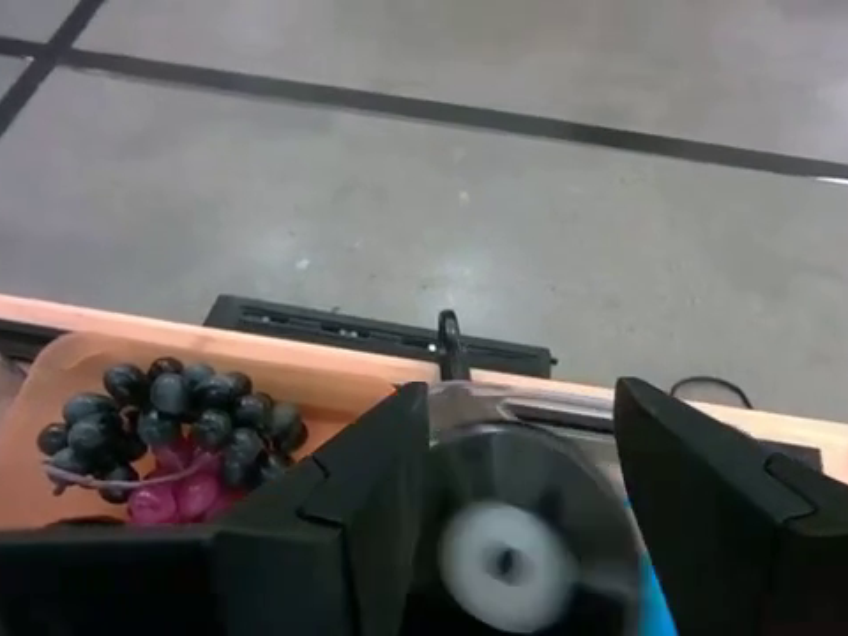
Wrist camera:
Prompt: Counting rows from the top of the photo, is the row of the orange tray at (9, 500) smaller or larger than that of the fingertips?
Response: Larger.

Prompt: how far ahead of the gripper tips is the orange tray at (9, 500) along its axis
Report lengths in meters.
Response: 0.124 m.

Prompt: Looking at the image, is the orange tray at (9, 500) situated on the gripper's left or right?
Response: Left.

